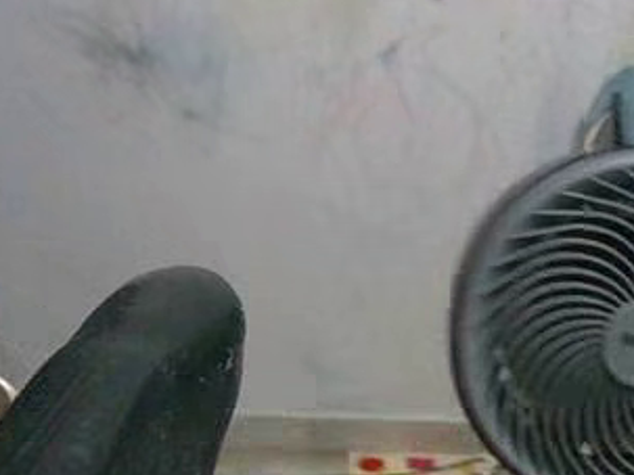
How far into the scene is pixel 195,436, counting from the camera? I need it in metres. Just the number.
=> 0.086
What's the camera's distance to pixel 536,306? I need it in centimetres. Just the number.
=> 56.0
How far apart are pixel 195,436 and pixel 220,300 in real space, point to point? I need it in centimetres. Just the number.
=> 1.6
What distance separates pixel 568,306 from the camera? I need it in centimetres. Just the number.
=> 55.9
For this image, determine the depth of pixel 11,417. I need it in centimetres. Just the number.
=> 7.1
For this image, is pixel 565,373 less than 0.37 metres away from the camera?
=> no
